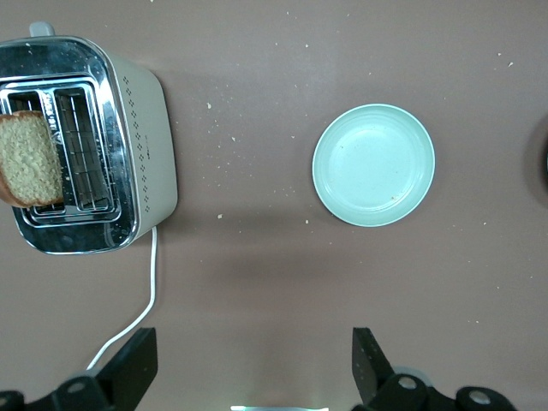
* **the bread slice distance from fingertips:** 34.5 centimetres
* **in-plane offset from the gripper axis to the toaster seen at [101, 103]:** 18.5 centimetres left, 16.1 centimetres up
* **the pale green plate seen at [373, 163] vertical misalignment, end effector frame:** 10.4 centimetres up
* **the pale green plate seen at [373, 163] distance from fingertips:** 44.6 centimetres
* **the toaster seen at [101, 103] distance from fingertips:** 32.7 centimetres
